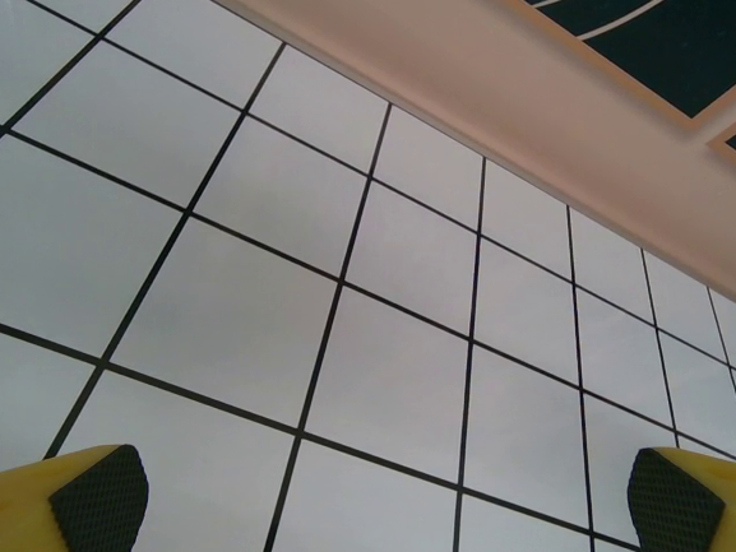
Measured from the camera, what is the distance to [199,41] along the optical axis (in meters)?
0.372

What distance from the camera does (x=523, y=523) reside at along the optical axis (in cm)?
29.2

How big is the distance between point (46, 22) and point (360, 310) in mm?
266

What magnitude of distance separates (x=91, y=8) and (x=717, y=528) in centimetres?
41.9

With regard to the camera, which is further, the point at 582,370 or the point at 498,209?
the point at 498,209

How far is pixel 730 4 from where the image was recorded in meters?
0.369

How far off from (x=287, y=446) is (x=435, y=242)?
19.0cm

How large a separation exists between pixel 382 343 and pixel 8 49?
0.914ft

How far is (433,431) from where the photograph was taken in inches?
11.65

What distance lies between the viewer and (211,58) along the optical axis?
1.211 feet

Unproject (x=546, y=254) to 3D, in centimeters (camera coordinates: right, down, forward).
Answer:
(15.5, -1.9, 43.4)

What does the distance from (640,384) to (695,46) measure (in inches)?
10.82

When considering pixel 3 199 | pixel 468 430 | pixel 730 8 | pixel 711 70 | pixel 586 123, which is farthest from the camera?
pixel 586 123

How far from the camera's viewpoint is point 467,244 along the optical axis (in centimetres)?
39.4

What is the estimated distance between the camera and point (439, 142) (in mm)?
444

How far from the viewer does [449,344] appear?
335 mm

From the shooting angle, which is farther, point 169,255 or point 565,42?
point 565,42

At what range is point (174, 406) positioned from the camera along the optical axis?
0.787ft

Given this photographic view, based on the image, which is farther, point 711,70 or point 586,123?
point 586,123

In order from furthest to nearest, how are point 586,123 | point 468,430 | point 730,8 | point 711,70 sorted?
point 586,123
point 711,70
point 730,8
point 468,430

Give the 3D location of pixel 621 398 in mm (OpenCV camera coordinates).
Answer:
(199, 96, 386)

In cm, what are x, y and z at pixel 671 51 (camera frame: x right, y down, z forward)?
(24.5, -18.2, 40.1)

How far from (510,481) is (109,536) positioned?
26.5 centimetres
